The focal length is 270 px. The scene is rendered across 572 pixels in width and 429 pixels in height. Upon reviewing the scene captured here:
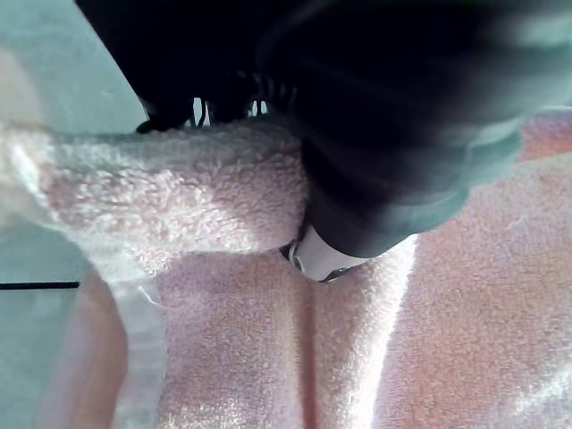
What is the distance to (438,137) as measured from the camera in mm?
53

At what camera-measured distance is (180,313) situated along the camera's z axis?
0.120 meters

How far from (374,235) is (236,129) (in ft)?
0.188

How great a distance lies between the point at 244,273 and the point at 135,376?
0.234 ft

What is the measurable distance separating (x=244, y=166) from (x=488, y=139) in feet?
0.219

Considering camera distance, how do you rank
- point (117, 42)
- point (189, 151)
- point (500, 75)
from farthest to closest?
point (189, 151)
point (117, 42)
point (500, 75)

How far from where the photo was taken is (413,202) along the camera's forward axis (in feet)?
0.233

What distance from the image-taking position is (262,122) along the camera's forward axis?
0.091 m

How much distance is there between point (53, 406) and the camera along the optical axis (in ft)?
0.428

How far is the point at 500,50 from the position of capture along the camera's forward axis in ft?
0.130

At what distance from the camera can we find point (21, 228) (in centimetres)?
14.0

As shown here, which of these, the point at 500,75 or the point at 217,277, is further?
the point at 217,277

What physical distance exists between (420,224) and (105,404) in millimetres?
155

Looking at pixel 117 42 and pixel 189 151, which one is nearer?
pixel 117 42

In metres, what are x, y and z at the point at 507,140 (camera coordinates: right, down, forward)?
(0.047, -0.018, 0.059)

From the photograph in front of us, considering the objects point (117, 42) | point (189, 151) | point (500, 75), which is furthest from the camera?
point (189, 151)

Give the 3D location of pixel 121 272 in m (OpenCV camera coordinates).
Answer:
(-0.073, 0.021, 0.115)

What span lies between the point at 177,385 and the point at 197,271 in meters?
0.051

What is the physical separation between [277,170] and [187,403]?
106 millimetres

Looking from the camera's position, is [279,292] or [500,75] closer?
[500,75]

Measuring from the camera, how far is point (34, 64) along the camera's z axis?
146mm

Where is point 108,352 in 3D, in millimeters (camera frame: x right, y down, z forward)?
(-87, 61, 128)

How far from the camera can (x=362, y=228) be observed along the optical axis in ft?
0.257
